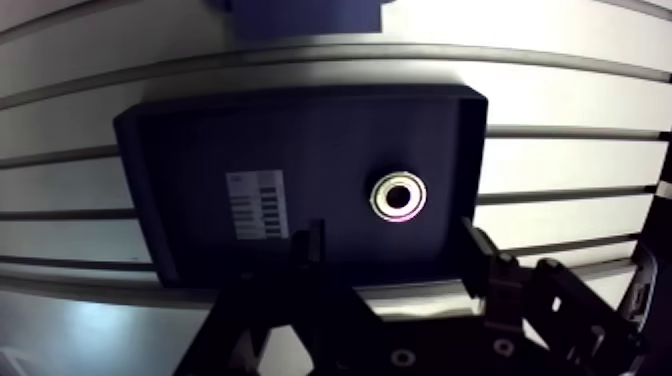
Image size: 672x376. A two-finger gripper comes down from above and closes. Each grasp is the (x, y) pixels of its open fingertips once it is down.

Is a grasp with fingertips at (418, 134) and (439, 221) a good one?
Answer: No

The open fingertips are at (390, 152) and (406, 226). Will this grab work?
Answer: Yes

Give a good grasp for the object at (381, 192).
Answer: [[356, 207], [436, 175]]

